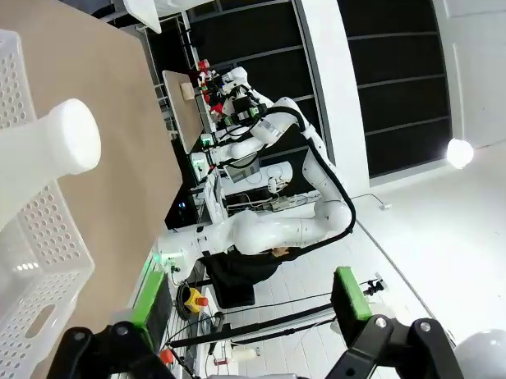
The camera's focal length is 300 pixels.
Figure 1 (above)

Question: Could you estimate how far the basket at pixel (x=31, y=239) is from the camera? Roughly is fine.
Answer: 0.3 meters.

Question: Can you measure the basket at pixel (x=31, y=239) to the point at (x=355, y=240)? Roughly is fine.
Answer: 4.1 meters.

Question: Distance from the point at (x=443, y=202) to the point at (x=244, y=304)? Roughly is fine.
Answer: 3.6 meters.

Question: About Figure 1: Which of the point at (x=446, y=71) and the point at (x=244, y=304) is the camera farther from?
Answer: The point at (x=446, y=71).

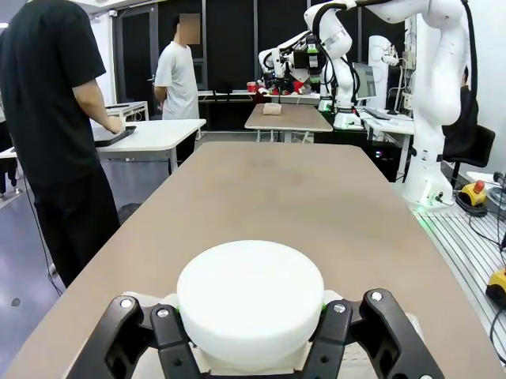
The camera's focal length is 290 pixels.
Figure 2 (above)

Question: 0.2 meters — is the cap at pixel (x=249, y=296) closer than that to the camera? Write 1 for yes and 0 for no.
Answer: 1

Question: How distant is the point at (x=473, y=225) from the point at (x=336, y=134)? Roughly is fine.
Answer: 1.3 meters.

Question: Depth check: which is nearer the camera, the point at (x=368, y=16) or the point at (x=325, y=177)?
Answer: The point at (x=325, y=177).

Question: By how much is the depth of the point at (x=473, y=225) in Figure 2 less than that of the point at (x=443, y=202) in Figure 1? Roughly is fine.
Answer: 3.5 meters.

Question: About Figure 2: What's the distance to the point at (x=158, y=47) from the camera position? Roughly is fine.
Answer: 4.4 meters.

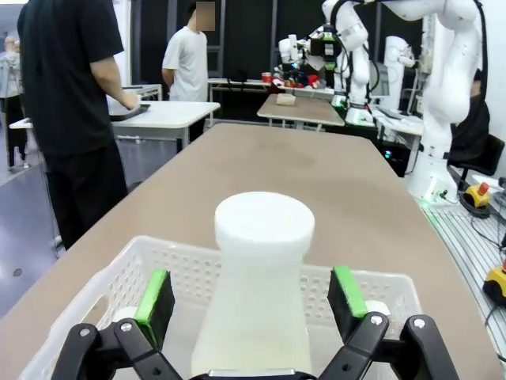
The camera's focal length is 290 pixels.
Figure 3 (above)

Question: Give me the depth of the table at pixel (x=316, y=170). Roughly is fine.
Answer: 0.7 meters.

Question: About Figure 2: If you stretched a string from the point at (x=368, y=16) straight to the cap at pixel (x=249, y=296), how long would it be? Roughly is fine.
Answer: 5.1 meters.

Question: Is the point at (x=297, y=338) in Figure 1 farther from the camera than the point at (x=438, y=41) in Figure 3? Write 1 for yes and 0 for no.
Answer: 0

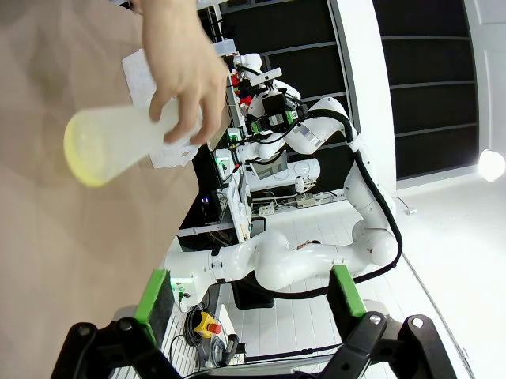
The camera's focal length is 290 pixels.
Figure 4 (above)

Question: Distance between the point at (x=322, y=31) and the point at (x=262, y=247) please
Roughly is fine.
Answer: 4.2 meters.

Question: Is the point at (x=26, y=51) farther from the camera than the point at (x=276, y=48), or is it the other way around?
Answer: The point at (x=276, y=48).

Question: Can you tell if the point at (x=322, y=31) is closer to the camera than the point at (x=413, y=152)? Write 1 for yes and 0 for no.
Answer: 1

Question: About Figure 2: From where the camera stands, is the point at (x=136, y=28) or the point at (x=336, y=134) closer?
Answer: The point at (x=336, y=134).

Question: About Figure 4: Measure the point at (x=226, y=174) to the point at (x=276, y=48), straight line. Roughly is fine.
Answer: 3.0 meters.

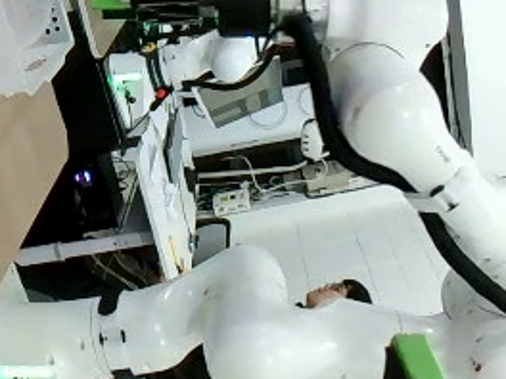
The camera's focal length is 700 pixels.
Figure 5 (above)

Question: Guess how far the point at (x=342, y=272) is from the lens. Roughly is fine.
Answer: 4.2 meters.

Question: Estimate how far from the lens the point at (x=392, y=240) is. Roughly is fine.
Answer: 4.4 meters.

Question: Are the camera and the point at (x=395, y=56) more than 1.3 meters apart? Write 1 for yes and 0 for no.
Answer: 0

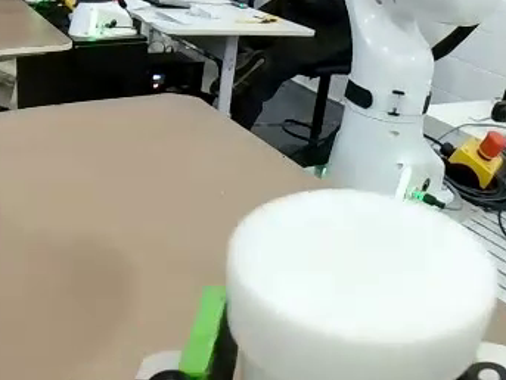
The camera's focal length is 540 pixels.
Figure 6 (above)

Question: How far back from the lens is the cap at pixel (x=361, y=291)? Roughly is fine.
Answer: 0.1 meters.

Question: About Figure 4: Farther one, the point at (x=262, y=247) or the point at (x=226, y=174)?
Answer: The point at (x=226, y=174).

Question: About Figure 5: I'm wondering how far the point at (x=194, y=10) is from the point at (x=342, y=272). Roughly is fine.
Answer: 3.7 meters.

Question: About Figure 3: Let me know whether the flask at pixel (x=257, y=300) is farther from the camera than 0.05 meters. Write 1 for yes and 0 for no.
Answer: 1

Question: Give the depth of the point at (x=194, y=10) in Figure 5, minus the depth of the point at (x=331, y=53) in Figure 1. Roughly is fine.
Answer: -3.6 meters.

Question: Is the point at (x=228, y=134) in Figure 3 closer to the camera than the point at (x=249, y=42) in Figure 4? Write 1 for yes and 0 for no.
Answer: 1

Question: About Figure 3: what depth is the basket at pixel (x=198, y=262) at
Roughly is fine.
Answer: 0.3 meters.

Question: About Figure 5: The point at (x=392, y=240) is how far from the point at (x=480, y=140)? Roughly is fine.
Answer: 1.1 meters.

